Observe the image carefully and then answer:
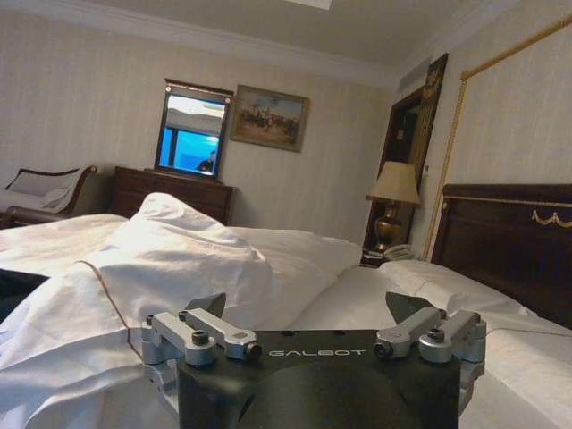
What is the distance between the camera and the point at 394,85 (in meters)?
3.982

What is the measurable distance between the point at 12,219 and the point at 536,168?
2805mm

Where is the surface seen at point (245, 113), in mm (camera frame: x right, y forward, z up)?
(-471, 3910, 1157)

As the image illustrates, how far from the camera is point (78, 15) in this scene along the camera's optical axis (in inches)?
146.01

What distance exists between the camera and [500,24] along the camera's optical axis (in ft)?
7.091

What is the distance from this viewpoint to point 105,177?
133.34 inches

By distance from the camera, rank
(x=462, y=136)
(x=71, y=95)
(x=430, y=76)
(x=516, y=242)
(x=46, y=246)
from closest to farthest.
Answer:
(x=46, y=246) < (x=516, y=242) < (x=462, y=136) < (x=430, y=76) < (x=71, y=95)

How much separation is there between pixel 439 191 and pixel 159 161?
285.9cm

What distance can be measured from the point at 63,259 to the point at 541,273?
1806 millimetres

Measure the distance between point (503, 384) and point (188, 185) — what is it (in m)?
3.080

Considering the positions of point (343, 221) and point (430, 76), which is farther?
point (343, 221)

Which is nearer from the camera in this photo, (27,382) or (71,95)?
(27,382)

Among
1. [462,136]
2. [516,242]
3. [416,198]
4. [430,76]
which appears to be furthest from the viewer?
[430,76]

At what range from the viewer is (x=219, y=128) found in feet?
12.748

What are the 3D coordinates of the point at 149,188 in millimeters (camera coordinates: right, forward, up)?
(-1356, 3454, 295)

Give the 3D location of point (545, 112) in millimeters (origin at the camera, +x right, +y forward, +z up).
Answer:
(1218, 1655, 501)

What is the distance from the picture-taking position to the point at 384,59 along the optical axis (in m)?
3.752

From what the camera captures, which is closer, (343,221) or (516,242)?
(516,242)

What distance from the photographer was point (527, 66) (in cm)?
183.7

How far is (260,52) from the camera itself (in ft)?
12.680

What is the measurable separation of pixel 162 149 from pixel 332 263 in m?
2.968

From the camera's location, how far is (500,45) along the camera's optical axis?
211.1 centimetres

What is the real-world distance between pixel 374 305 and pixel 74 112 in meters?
3.863
